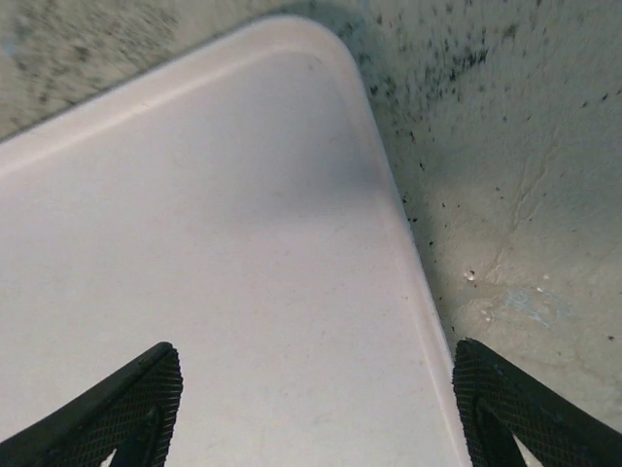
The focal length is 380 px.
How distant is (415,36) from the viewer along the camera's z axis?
0.500 ft

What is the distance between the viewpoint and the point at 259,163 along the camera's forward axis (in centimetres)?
16.8

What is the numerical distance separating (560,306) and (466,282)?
3.4 cm

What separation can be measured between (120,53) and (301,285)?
0.472 ft

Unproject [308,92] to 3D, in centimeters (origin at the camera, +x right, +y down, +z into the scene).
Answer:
(-0.1, -5.9, 16.3)

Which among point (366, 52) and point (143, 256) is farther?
point (143, 256)

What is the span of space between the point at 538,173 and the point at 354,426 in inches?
4.91

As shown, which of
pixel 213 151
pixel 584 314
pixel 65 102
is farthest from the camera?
pixel 65 102

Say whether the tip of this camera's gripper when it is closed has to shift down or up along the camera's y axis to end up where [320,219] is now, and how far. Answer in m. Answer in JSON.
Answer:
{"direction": "up", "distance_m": 0.038}

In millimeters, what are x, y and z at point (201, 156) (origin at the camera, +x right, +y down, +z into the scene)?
(-50, -34, 174)

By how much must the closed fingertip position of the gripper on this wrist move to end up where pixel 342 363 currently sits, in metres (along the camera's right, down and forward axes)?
(0.012, 0.023, 0.064)

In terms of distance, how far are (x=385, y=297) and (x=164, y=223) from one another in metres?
0.106

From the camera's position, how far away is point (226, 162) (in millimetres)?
172

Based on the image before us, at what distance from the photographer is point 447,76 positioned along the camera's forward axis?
150mm

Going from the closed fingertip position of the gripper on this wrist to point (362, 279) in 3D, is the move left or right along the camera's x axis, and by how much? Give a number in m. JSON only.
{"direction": "right", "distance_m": 0.020}

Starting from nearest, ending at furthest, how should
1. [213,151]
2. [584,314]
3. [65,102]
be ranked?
[584,314] → [213,151] → [65,102]

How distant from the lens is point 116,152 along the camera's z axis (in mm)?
185

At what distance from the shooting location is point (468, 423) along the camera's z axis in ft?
0.289

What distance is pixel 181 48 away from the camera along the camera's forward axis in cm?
17.8

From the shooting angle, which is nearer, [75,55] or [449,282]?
[449,282]

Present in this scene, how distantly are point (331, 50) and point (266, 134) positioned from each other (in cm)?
4.5

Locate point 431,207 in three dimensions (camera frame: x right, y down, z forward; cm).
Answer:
(4.8, -0.9, 15.2)

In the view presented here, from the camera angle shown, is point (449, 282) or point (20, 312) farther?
point (20, 312)

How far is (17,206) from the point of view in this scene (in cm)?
19.9

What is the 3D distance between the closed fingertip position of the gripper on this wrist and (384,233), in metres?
0.074

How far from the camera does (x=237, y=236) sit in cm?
17.1

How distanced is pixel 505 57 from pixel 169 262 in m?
0.166
